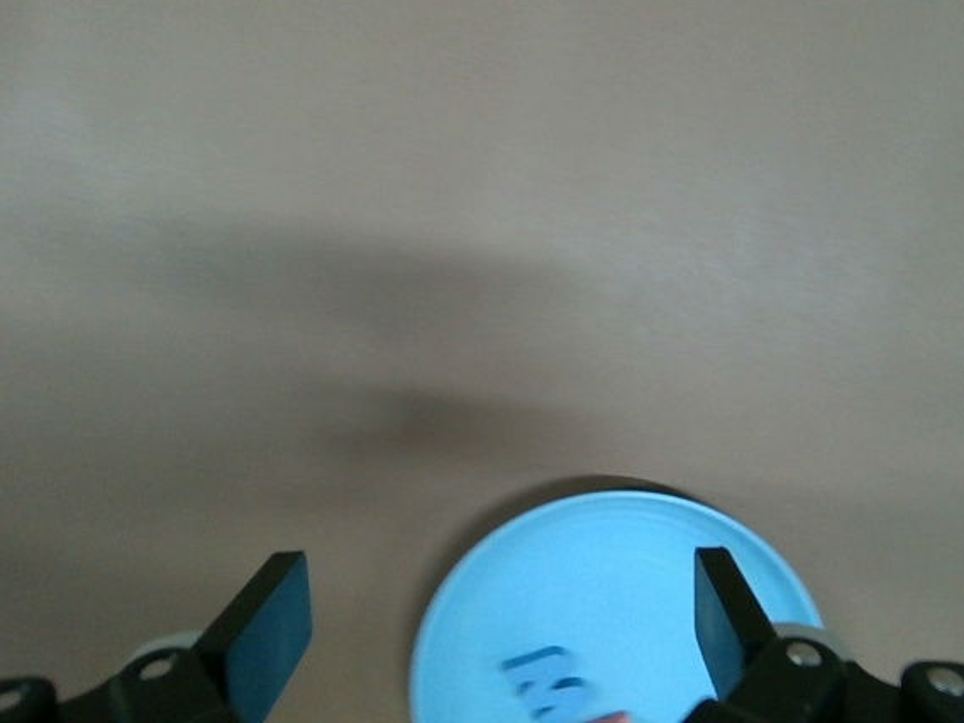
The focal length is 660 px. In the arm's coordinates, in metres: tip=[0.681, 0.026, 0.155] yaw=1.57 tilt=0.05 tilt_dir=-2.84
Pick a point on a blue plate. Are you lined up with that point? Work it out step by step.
Blue plate: at (563, 617)
Going straight down, the gripper lands at: (526, 421)
Gap right in the picture ~ 0.017 m
Gap up in the picture ~ -0.098 m
Picture right, in the arm's axes = (cos(yaw), sin(yaw)) = (cos(1.57), sin(1.57)) = (0.001, 1.000)
Picture up, in the arm's axes = (-sin(yaw), cos(yaw)) = (-1.000, 0.001)
Move = gap right * picture right + gap up * picture up = 0.017 * (0.001, 1.000) + (-0.098) * (-1.000, 0.001) = (0.098, 0.017) m
New position = tip + move = (0.681, 0.026) + (0.098, 0.017) = (0.779, 0.043) m
Length of the move = sqrt(0.098**2 + 0.017**2) = 0.099 m
Lined up (within 0.02 m)? 0.099 >= 0.02, so no
